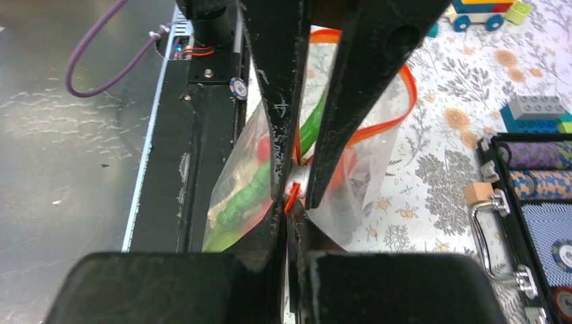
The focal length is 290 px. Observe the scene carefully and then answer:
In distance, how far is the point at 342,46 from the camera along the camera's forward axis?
77 mm

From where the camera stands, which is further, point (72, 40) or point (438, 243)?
point (72, 40)

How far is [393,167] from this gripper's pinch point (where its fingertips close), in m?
0.315

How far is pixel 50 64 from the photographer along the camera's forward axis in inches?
19.05

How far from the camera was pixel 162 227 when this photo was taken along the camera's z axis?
0.376 meters

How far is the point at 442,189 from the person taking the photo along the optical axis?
0.412m

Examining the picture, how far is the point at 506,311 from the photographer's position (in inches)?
13.71

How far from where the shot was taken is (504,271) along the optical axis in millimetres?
368

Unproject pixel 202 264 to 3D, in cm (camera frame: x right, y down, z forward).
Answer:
(-1.0, 1.1, 3.3)

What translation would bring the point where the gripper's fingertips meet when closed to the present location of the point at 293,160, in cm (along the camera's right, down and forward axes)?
(0.3, -2.0, -3.3)

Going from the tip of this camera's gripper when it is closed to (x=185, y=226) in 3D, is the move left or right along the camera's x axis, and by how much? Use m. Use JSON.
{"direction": "left", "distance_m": 0.134}

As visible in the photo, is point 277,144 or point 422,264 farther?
point 277,144

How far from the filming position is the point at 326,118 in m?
0.095

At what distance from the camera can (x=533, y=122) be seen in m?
0.438

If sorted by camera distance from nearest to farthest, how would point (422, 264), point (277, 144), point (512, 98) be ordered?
point (422, 264)
point (277, 144)
point (512, 98)

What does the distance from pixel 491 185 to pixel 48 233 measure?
1.915ft

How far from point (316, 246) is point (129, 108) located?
464 millimetres

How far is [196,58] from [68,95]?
0.209 m

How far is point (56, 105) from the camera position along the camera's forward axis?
450 millimetres

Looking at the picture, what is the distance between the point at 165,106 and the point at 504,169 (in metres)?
0.492

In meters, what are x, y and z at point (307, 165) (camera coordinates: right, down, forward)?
(0.008, 0.000, 0.120)

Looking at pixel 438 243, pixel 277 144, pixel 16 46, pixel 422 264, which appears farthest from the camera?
pixel 16 46

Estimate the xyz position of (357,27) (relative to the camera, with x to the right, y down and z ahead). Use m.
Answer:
(0.017, -0.034, 0.071)

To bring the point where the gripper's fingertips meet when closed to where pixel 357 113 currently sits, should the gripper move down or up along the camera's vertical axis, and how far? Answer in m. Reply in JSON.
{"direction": "up", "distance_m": 0.034}

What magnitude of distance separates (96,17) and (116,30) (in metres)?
0.056

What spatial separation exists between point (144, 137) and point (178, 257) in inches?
17.62

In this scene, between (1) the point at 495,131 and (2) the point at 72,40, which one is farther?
(2) the point at 72,40
